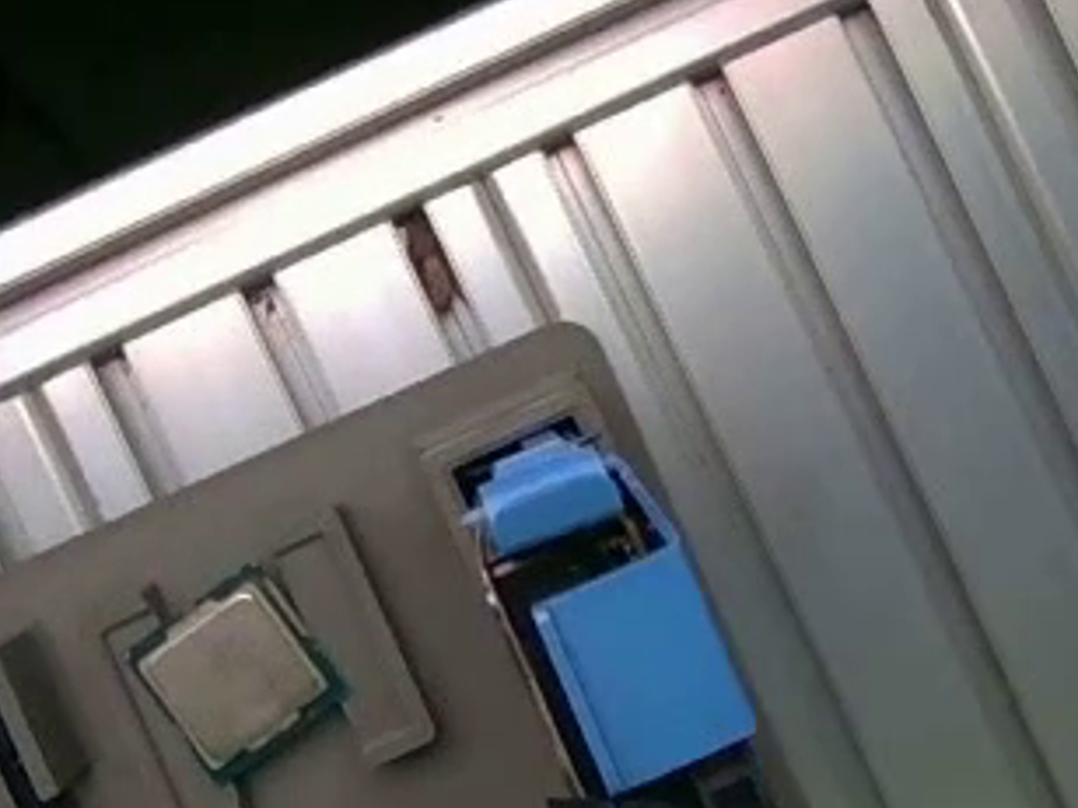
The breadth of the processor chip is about 0.036 meters.
